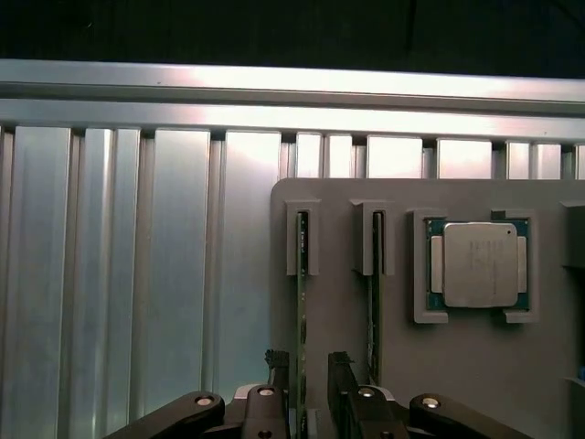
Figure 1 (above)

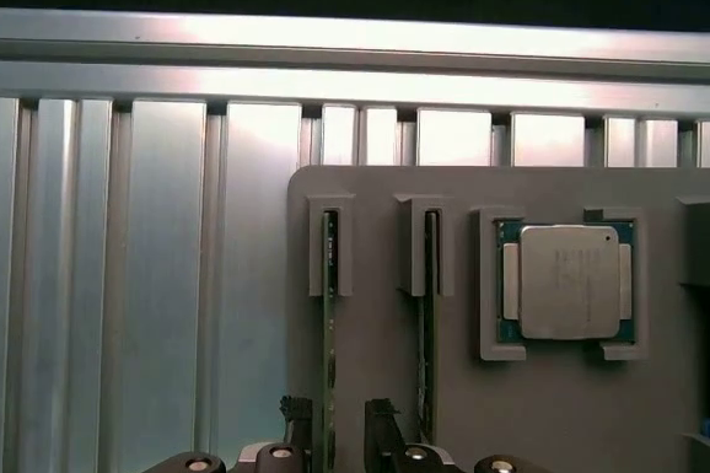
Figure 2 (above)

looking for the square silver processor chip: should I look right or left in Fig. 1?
right
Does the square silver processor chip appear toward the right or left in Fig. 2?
right
